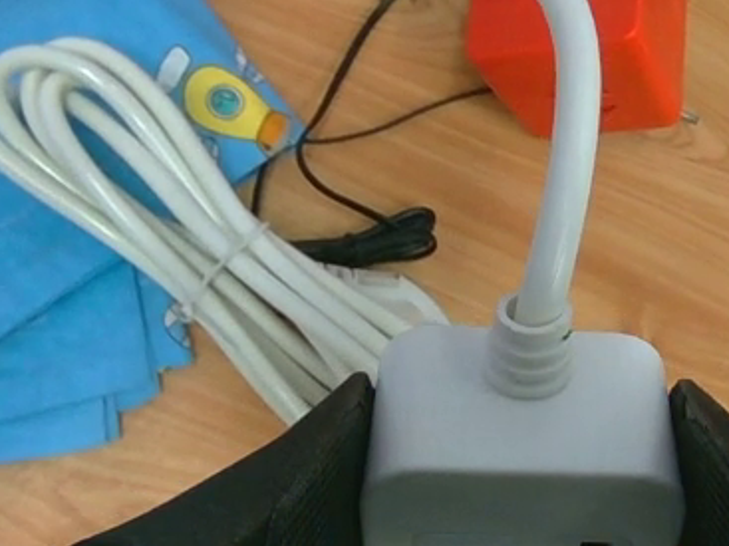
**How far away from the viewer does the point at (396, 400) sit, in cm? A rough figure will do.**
Roughly 13 cm from the viewpoint.

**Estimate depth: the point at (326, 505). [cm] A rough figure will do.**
Estimated at 11 cm.

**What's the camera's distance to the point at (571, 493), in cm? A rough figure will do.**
It's 11 cm away.

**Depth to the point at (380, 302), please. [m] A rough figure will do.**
Approximately 0.28 m.

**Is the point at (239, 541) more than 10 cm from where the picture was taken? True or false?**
false

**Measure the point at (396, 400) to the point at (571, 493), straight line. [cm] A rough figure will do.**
Straight line: 3 cm.

